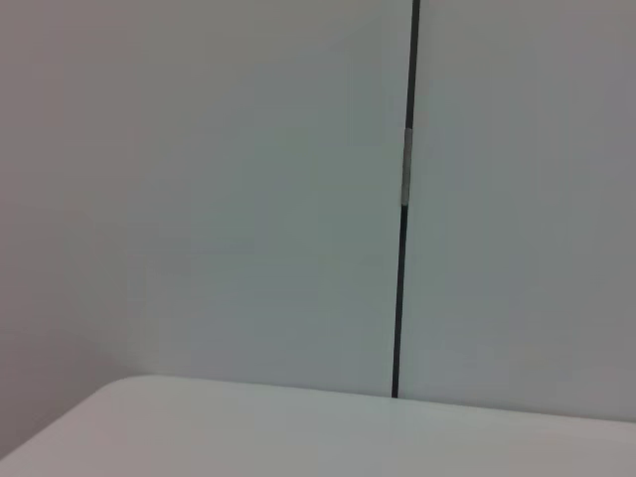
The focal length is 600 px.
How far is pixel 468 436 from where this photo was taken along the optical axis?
347 millimetres

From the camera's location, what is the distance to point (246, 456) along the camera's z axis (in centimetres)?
31.7

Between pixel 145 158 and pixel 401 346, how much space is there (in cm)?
19.8

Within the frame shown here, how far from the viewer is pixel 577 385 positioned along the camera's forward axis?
1.232ft

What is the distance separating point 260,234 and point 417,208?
9.7 centimetres

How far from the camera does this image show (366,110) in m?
0.35

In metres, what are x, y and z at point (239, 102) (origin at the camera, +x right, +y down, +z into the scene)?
(-0.042, -0.082, 0.357)

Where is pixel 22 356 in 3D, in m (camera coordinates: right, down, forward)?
(-0.199, 0.079, 0.420)

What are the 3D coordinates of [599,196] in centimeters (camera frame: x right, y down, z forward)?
(16.4, -2.6, 34.7)

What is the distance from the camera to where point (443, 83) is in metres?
0.34

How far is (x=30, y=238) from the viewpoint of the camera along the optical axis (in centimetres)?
39.7

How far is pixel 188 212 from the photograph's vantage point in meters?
0.38

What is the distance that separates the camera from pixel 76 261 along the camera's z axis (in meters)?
0.40

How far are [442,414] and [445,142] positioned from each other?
164 millimetres

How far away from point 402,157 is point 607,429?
202mm

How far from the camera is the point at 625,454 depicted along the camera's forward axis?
0.33 meters

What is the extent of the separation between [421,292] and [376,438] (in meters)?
0.09

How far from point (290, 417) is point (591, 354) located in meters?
0.19
